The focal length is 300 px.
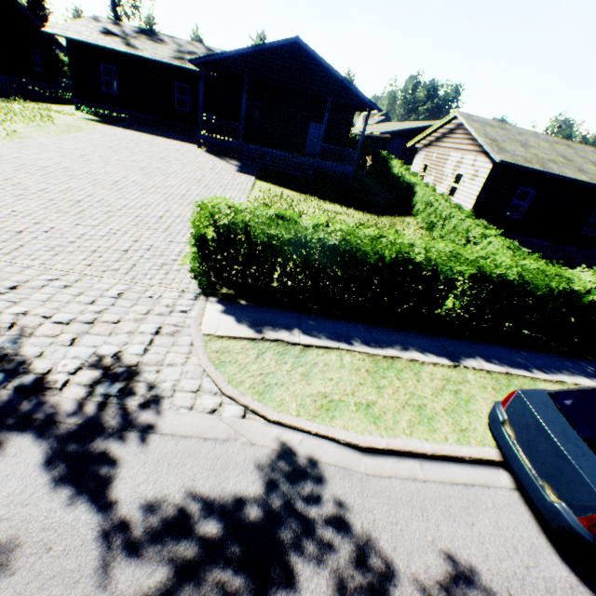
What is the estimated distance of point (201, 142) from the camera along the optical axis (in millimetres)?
18797

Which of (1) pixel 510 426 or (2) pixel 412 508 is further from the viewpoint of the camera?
(1) pixel 510 426

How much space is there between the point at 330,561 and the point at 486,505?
236 cm

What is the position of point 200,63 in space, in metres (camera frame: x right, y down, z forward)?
(-5.47, -13.16, 16.75)

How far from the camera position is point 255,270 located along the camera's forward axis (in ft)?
21.7

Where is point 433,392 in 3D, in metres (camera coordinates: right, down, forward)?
(2.51, 1.75, 5.51)

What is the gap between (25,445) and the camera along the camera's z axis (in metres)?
3.38

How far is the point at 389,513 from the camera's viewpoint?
3.62 meters

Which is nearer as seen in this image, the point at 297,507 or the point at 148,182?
the point at 297,507

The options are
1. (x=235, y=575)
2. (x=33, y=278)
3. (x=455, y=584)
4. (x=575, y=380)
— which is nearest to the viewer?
(x=235, y=575)

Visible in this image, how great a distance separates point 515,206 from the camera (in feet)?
85.8

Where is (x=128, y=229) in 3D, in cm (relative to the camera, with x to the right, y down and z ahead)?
(-491, -199, 866)

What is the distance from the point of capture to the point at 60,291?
585 cm

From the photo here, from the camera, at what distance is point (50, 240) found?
7.38 metres

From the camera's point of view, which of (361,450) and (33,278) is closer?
(361,450)

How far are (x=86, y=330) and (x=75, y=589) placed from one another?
3640mm

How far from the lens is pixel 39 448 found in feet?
11.1

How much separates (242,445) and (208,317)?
2854 millimetres

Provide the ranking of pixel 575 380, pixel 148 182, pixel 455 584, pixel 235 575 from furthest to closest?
pixel 148 182 > pixel 575 380 > pixel 455 584 > pixel 235 575

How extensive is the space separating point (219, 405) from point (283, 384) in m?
1.07

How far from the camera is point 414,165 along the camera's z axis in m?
24.4

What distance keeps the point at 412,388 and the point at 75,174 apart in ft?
44.2

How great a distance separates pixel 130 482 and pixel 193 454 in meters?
0.69
